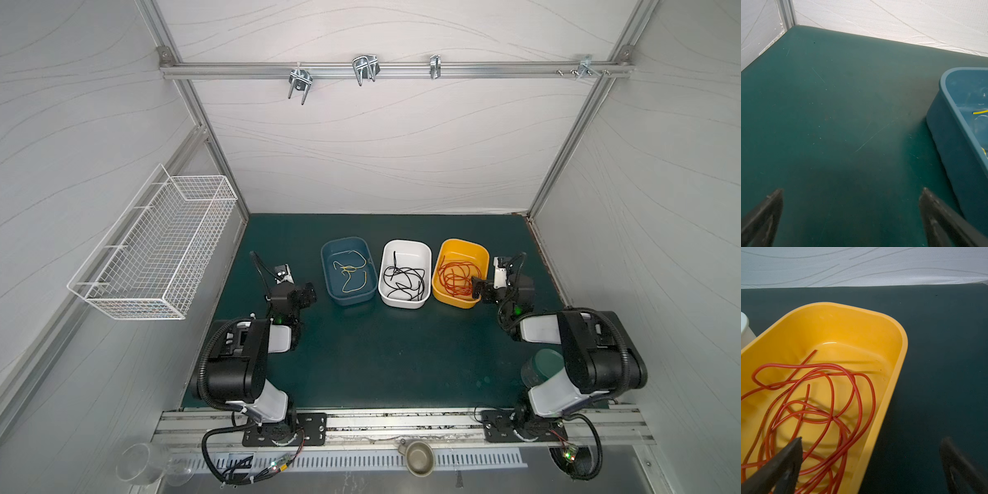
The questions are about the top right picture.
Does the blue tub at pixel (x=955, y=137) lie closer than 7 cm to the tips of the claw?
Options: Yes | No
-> No
